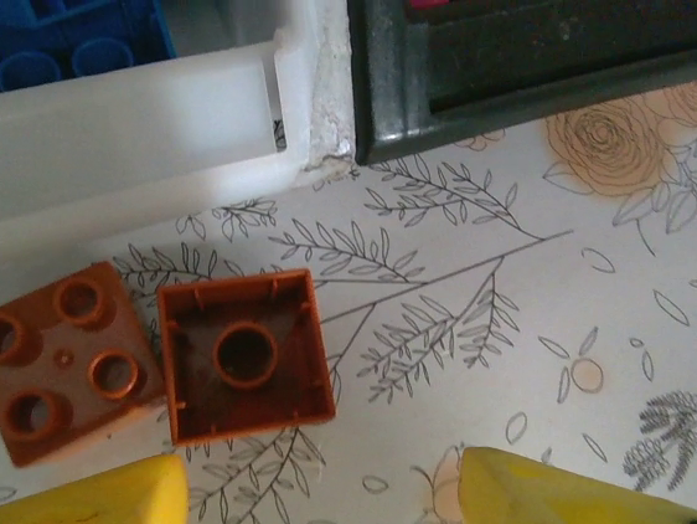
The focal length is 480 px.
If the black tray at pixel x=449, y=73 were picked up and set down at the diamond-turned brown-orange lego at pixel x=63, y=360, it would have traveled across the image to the left.
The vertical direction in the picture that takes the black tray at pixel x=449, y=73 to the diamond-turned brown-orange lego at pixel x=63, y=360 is down.
